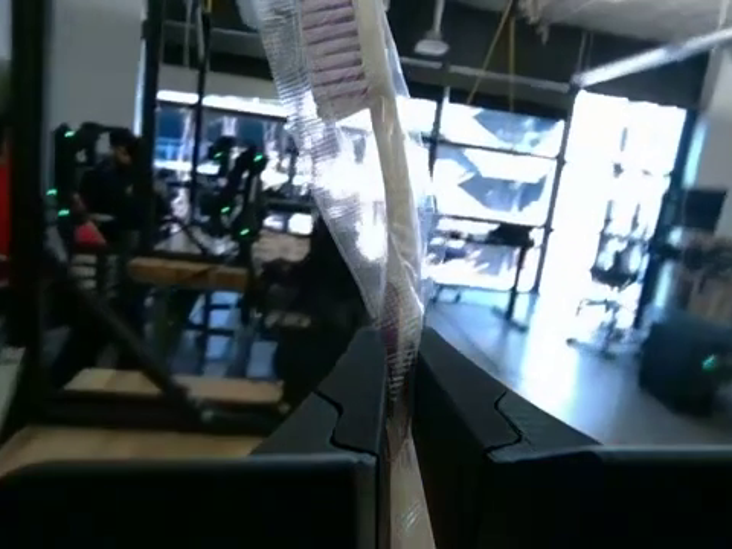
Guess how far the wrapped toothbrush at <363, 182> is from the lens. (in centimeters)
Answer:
That's 9.8 centimeters.
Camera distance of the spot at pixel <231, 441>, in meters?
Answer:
Approximately 0.664 meters.
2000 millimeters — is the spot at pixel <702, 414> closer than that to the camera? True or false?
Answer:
false
